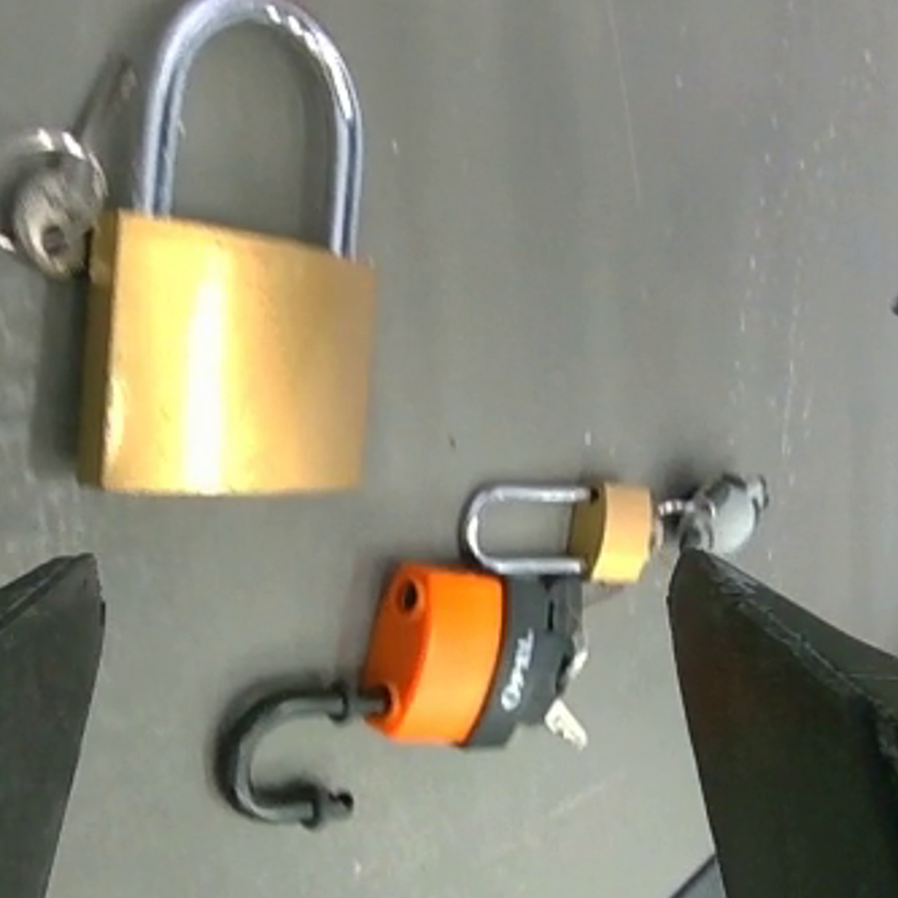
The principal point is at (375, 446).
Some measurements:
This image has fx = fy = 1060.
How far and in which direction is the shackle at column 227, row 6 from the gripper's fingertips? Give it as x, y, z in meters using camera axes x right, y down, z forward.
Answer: (-0.029, -0.104, 0.053)
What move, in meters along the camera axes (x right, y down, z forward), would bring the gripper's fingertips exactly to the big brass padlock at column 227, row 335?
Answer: (-0.029, -0.040, 0.052)
